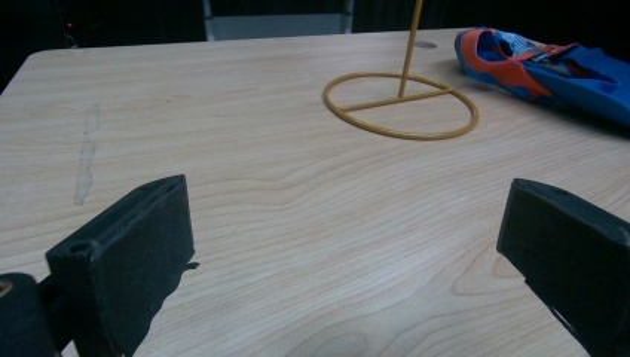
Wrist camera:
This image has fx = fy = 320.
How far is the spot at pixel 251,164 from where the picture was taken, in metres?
0.237 m
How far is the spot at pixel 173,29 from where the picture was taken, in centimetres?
149.3 cm
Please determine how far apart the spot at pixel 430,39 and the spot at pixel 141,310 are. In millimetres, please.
625 mm
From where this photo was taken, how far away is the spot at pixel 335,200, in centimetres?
21.1 cm
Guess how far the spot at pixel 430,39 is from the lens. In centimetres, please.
57.3 cm
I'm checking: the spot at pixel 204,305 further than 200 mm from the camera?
no
